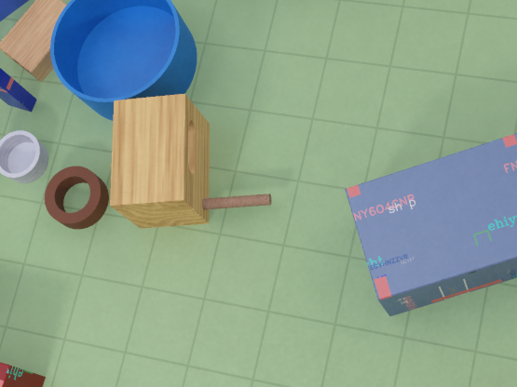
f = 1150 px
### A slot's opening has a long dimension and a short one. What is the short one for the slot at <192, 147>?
2 cm

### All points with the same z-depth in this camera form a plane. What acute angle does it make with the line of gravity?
68 degrees

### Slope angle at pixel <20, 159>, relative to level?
0 degrees

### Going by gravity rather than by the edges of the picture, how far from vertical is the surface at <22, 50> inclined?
90 degrees

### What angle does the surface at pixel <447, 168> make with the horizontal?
0 degrees

